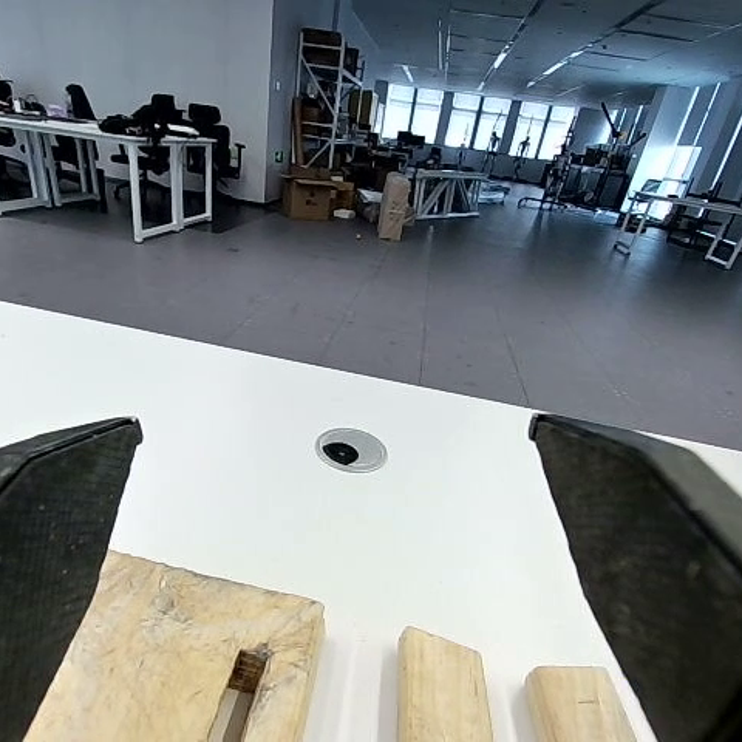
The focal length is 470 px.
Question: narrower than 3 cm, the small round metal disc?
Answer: Nope

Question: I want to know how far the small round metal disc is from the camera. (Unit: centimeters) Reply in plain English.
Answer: The small round metal disc appears at a camera distance of 37.1 cm.

